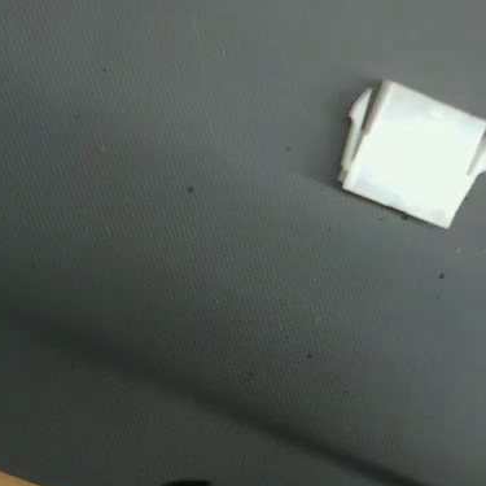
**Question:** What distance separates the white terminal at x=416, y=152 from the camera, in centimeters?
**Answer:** 16.7 centimeters

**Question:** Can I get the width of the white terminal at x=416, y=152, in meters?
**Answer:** 0.030 meters

